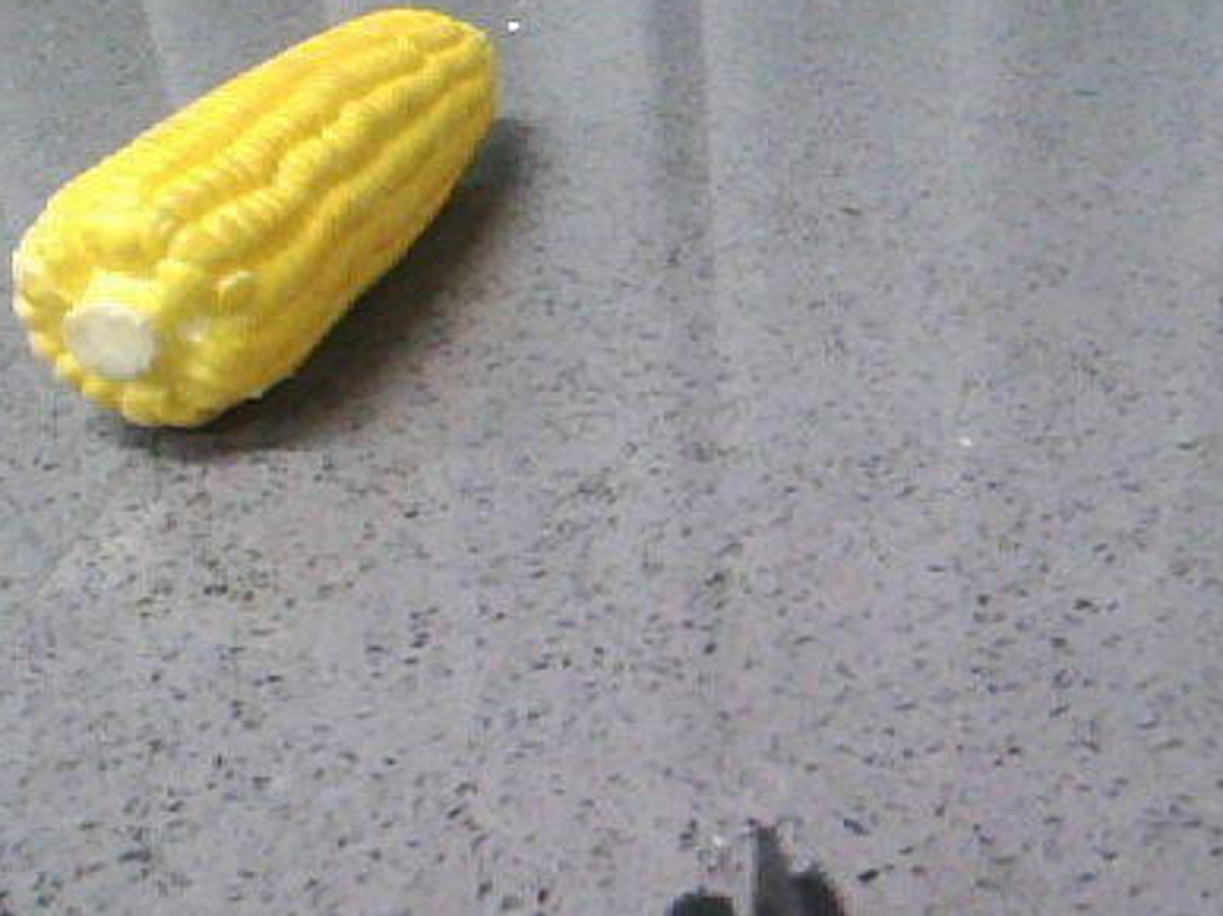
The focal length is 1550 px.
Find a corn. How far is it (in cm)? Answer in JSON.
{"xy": [184, 273], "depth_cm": 26.2}
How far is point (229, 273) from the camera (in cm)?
26.6
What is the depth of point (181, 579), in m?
0.25
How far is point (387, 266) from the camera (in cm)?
32.1
